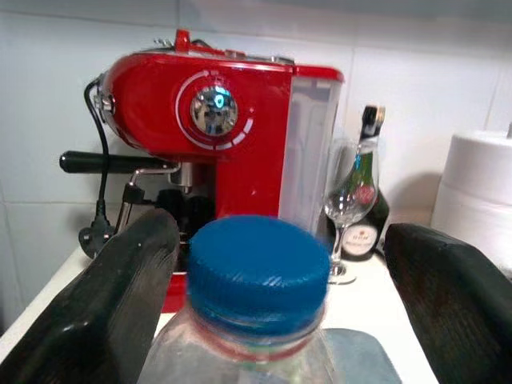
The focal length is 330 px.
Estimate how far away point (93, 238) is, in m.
0.380
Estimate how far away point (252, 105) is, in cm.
31.1
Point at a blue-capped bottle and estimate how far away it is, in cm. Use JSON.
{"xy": [246, 328], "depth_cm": 7.4}
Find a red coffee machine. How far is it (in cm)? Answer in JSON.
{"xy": [237, 123], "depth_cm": 31.3}
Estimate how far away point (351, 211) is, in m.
0.477
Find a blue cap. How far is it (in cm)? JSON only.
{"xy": [258, 270], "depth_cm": 7.5}
